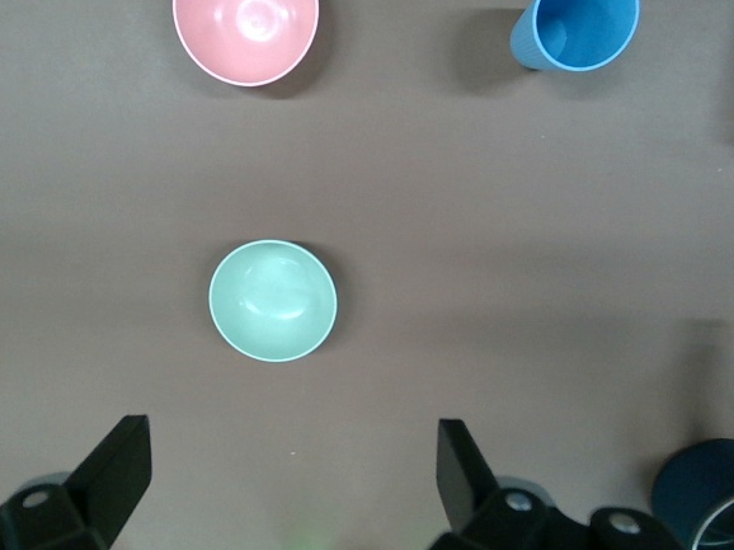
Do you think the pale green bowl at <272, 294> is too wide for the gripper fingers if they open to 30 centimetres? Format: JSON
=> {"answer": false}
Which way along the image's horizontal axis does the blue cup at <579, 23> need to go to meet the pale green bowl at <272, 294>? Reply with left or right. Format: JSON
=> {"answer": "left"}
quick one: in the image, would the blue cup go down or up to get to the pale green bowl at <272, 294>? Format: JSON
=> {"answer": "down"}
